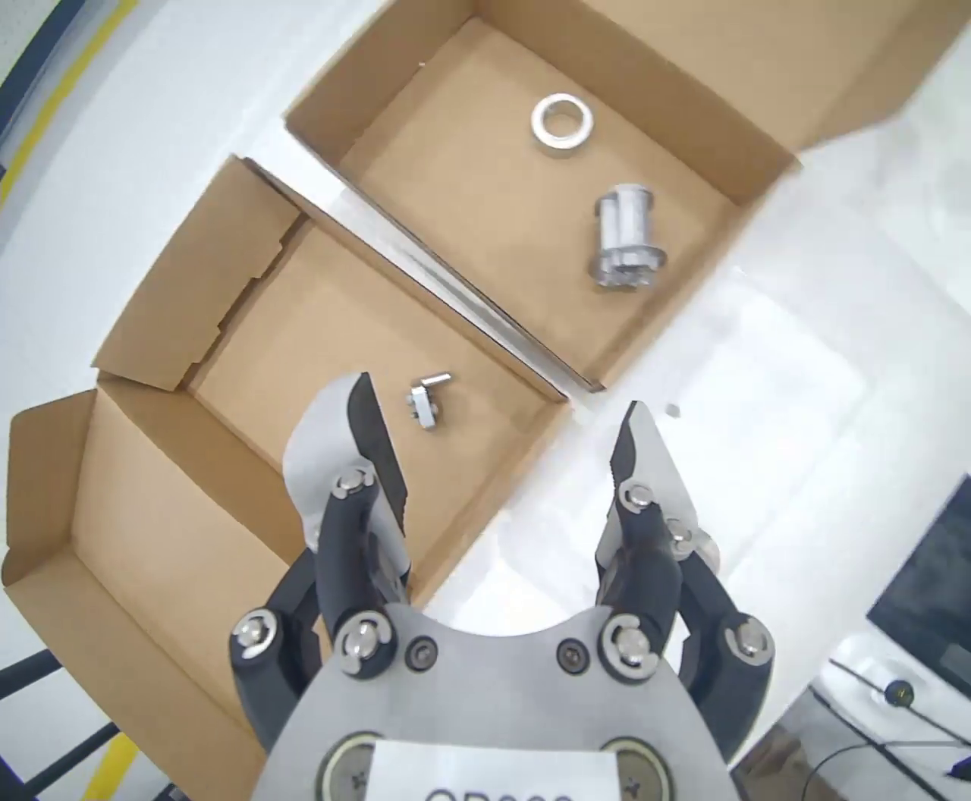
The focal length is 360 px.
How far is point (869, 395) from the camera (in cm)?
28.0
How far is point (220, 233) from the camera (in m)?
0.282
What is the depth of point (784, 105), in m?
0.219
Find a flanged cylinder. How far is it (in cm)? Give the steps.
Pixel: (626, 234)
Opposite edges: (627, 289), (631, 183)
Size in the image = sqrt((631 - 627)**2 + (289 - 183)**2) = 106 px
Actual size ~ 7.4 cm
Distance from the camera = focal length * actual size / size in the image = 360 * 7.4 / 106 = 25.1 cm
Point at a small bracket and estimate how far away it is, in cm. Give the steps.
Pixel: (426, 399)
Opposite edges: (418, 422), (434, 374)
Size in the image = sqrt((434 - 418)**2 + (422 - 374)**2) = 51 px
Actual size ~ 4.2 cm
Distance from the camera = focal length * actual size / size in the image = 360 * 4.2 / 51 = 29.6 cm
